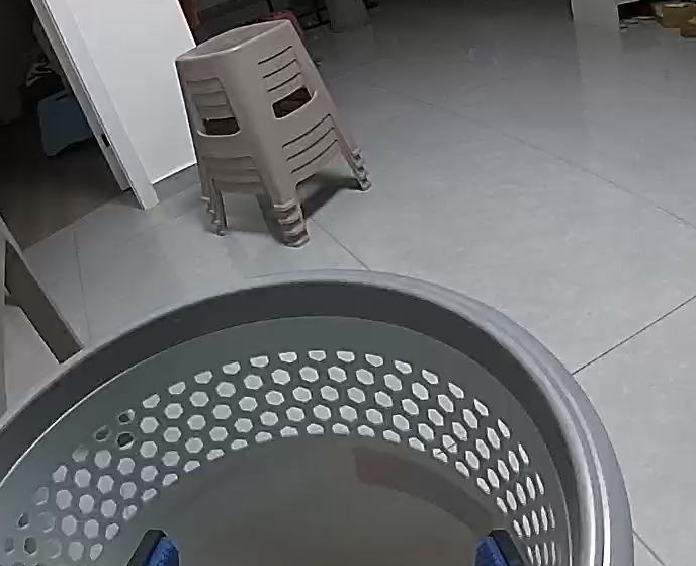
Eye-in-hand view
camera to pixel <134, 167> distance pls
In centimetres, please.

Estimated at 227.6 cm.

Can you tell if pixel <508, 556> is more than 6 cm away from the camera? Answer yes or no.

yes

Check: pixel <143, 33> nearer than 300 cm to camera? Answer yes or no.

yes

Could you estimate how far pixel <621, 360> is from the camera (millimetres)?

1117 mm from the camera.

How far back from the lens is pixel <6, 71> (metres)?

Roughly 4.470 m from the viewpoint.

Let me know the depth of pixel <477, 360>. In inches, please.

About 8.7 in.

